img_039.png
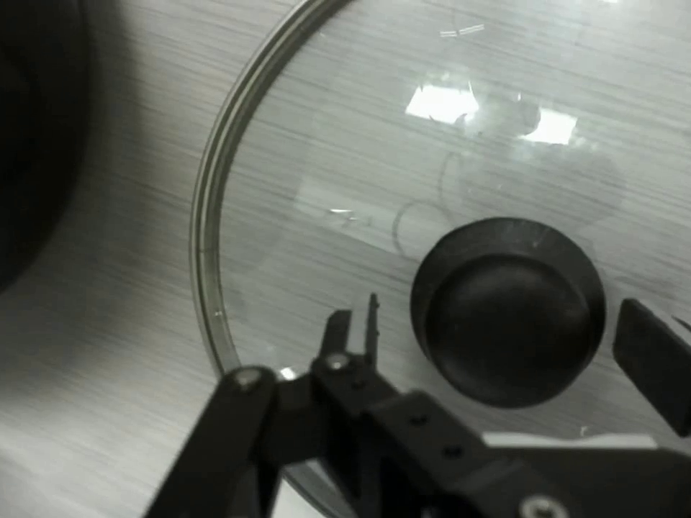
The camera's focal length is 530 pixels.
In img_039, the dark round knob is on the right.
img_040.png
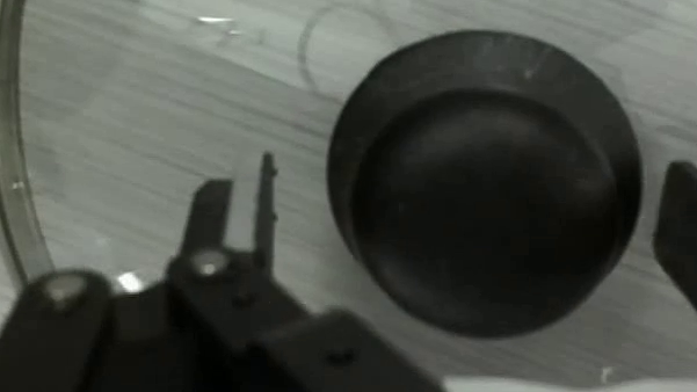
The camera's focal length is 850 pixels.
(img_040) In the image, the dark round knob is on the right.
